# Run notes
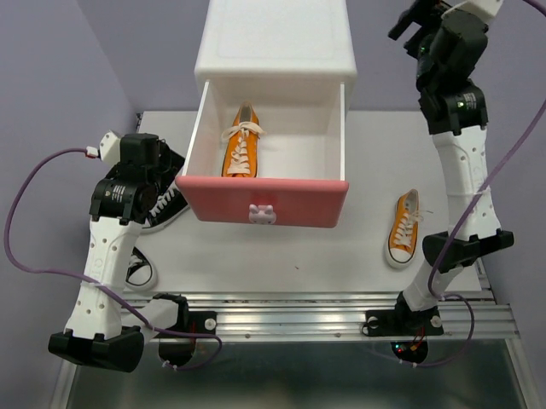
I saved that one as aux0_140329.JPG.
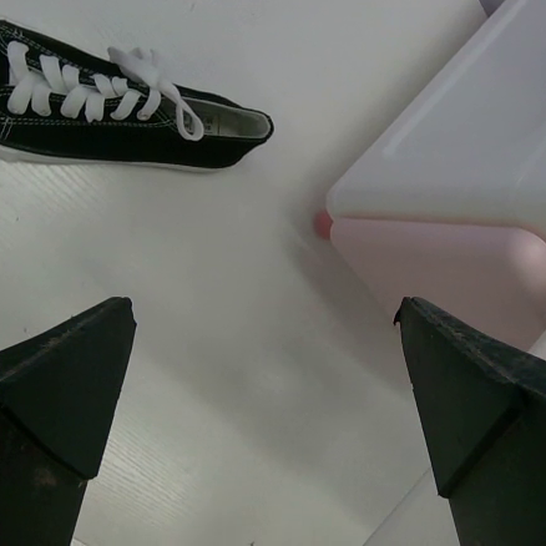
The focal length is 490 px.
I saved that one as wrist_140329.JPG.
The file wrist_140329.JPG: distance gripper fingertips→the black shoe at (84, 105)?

The black shoe at (84, 105) is located 0.242 m from the end effector's fingertips.

